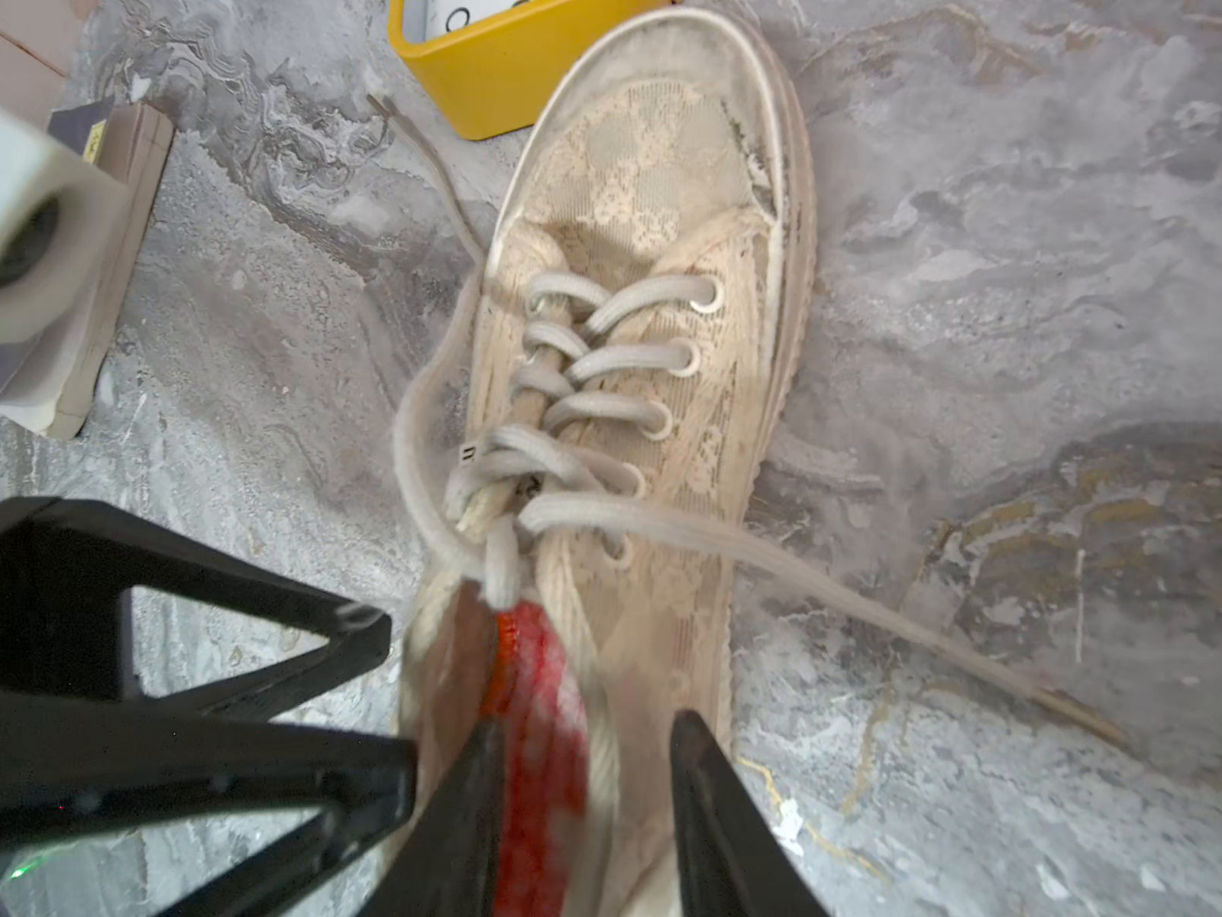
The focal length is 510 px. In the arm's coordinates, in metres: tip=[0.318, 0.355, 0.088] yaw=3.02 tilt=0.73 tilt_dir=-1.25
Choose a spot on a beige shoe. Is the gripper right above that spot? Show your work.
Beige shoe: pixel (643, 358)
Where the gripper would land: (595, 744)
Error right in the image ≈ 0.004 m
Error up in the image ≈ 0.078 m
Image right, in the arm's axes = (cos(yaw), sin(yaw)) = (cos(3.02), sin(3.02)) = (-0.993, 0.121)
Image up, in the arm's axes = (-sin(yaw), cos(yaw)) = (-0.121, -0.993)
Move = error right × image right + error up × image up = 0.004 × (-0.993, 0.121) + 0.078 × (-0.121, -0.993) = (-0.013, -0.077) m
New position = tip + move = (0.318, 0.355) + (-0.013, -0.077) = (0.305, 0.278) m
Distance to move = √((-0.013)² + (-0.077)²) = 0.078 m
Lined up (within 0.02 m)? 0.078 ≥ 0.02, so no
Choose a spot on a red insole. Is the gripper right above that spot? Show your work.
Red insole: pixel (535, 715)
Where the gripper would land: (595, 744)
Error right in the image ≈ -0.014 m
Error up in the image ≈ 0.003 m
Image right, in the arm's axes = (cos(yaw), sin(yaw)) = (cos(3.02), sin(3.02)) = (-0.993, 0.121)
Image up, in the arm's axes = (-sin(yaw), cos(yaw)) = (-0.121, -0.993)
Move = error right × image right + error up × image up = -0.014 × (-0.993, 0.121) + 0.003 × (-0.121, -0.993) = (0.014, -0.005) m
New position = tip + move = (0.318, 0.355) + (0.014, -0.005) = (0.332, 0.350) m
Distance to move = √(0.014² + (-0.005)²) = 0.015 m
Lined up (within 0.02 m)? 0.015 < 0.02, so yes
